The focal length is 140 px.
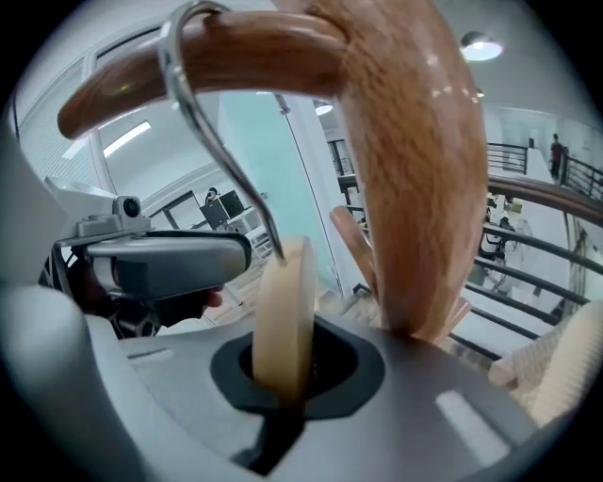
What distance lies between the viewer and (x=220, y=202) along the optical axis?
2.30m

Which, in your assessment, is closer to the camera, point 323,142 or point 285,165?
point 323,142

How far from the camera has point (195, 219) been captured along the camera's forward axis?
2.90 m

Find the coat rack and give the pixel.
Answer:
(414, 188)

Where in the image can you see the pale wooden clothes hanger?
(410, 169)

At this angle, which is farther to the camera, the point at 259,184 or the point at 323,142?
the point at 259,184

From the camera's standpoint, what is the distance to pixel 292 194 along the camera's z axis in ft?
3.48

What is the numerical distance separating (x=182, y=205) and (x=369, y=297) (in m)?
3.89

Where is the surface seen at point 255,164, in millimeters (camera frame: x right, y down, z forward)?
(-479, -775, 1317)

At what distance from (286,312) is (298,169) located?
914mm

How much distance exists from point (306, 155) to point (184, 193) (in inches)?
125.97

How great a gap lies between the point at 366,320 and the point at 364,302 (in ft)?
0.58

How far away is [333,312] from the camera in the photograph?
1206mm

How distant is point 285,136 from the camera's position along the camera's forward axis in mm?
745

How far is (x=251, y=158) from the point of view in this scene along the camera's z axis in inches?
52.68

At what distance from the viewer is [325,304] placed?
1304 millimetres

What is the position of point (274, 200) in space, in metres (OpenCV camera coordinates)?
(-0.287, -0.400, 1.413)

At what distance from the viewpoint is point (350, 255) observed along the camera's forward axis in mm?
1097
